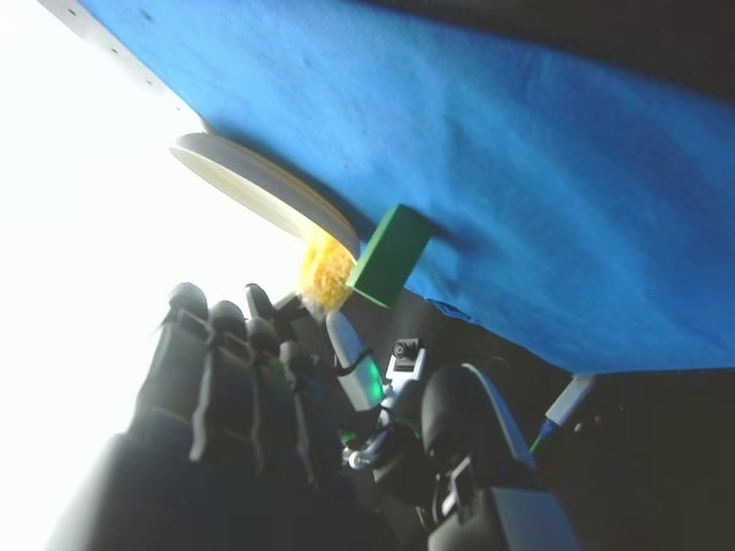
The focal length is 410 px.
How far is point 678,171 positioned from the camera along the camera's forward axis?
0.283 ft

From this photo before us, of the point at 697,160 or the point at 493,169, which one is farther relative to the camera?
the point at 493,169

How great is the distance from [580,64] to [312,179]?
22.4 centimetres

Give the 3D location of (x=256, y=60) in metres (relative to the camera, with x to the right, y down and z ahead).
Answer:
(-0.046, -0.096, 0.147)

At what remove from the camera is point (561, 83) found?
0.268ft

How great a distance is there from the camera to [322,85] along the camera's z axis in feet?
0.462

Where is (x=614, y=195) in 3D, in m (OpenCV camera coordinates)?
(0.066, -0.033, 0.108)

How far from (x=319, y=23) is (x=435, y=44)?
37 millimetres

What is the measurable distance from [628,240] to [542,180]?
35mm

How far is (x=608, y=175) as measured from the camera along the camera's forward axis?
10.1 cm

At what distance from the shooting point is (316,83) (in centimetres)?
14.1

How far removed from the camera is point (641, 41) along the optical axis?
65mm

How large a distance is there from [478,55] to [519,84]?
0.037 ft

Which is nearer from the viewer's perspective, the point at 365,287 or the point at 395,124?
the point at 395,124

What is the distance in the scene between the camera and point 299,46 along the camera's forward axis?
122 millimetres

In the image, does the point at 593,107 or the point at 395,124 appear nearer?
the point at 593,107

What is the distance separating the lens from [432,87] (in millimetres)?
108

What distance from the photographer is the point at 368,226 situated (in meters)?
0.325

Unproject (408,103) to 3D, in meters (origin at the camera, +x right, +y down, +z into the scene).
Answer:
(0.010, -0.065, 0.123)

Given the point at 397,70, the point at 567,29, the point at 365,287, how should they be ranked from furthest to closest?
the point at 365,287
the point at 397,70
the point at 567,29

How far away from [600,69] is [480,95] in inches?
1.28

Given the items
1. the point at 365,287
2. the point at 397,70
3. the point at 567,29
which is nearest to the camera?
the point at 567,29

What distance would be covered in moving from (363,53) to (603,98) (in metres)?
0.065
